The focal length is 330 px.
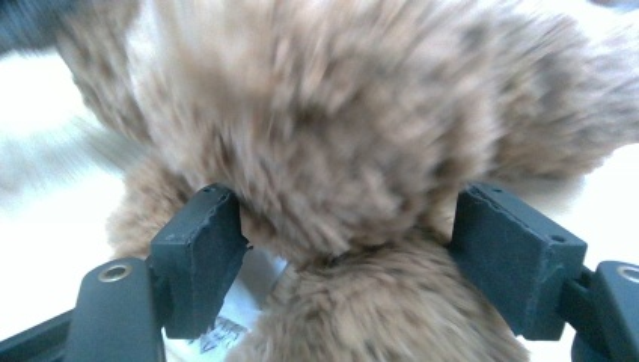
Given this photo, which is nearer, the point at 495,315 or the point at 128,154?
the point at 495,315

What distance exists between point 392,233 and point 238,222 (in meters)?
0.046

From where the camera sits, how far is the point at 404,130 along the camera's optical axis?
0.080m

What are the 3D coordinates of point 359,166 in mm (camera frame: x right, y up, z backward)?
(10, 4, -83)

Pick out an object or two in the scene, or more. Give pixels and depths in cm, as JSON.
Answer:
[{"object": "white label", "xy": [226, 320], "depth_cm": 12.7}]

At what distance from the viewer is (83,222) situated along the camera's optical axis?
187 mm

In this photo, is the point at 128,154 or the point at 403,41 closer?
the point at 403,41

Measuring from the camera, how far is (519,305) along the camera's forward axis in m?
0.076

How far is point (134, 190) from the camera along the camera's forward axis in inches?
5.29

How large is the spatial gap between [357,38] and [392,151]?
2.8 centimetres

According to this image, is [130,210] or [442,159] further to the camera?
[130,210]

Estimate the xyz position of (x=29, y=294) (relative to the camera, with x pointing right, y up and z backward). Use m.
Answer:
(-0.142, -0.056, -0.160)

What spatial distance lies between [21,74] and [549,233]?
1.561ft

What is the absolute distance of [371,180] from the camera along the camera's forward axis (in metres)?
0.084

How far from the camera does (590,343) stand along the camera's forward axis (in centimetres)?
6.5

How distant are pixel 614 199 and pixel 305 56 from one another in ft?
0.523

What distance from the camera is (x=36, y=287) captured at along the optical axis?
0.162 m

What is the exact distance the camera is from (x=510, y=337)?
0.080 m
